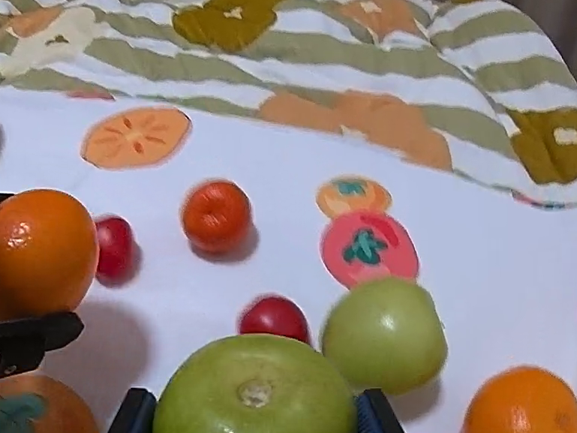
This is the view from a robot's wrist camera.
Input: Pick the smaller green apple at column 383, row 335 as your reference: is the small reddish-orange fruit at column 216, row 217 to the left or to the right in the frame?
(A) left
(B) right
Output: (A) left
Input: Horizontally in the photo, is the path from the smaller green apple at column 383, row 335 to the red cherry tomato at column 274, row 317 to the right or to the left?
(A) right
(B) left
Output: (B) left
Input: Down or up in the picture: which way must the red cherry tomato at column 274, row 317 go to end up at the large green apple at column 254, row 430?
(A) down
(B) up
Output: (A) down
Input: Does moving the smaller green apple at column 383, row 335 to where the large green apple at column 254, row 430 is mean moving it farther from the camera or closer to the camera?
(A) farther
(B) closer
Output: (B) closer
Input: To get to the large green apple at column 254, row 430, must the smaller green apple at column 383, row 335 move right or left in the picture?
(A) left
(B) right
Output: (A) left
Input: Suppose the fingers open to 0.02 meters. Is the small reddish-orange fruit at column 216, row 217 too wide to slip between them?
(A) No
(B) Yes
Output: (B) Yes
